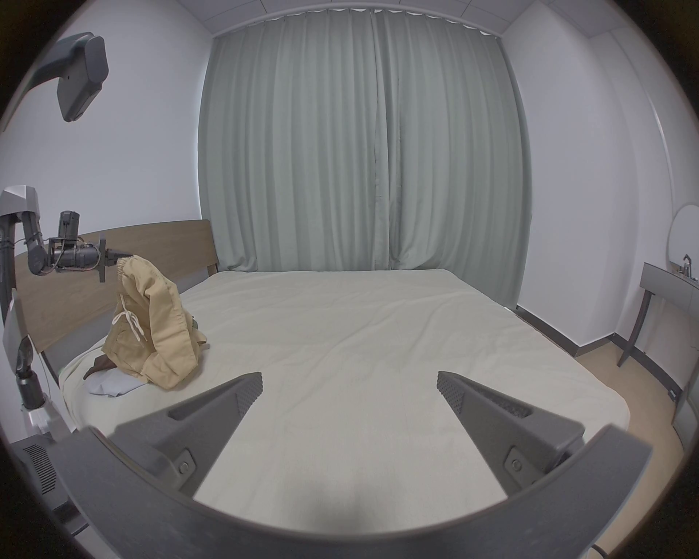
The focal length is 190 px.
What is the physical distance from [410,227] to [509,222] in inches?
35.11

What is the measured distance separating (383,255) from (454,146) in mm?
1033

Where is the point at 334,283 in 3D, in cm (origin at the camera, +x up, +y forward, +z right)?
(-2.4, 117.5, -9.2)

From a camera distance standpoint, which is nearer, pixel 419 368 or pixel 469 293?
pixel 419 368

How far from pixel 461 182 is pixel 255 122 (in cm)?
167.7

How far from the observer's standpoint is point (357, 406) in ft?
1.187

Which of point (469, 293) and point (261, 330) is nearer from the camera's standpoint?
point (261, 330)

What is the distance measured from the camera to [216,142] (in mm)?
1132

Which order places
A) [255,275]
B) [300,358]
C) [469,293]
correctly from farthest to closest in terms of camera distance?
[255,275]
[469,293]
[300,358]

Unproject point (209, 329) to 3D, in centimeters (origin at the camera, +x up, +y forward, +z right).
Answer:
(-20.0, 64.7, -57.0)

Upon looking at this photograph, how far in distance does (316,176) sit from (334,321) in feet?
3.586

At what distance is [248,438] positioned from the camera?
0.276m

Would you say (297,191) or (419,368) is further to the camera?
(297,191)

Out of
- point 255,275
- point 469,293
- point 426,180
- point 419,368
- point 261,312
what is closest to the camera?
point 419,368

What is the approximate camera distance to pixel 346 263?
1.510 m

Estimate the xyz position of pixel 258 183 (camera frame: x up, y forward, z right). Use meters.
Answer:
(0.752, 1.298, -0.713)

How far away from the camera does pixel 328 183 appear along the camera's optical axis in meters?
1.296

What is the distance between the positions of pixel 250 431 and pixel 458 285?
1.223m

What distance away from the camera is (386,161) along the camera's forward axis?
1186mm

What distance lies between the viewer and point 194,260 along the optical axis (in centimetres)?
121.3

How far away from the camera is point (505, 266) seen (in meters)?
1.353

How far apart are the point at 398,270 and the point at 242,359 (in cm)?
119.4

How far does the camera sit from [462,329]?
62.3 cm
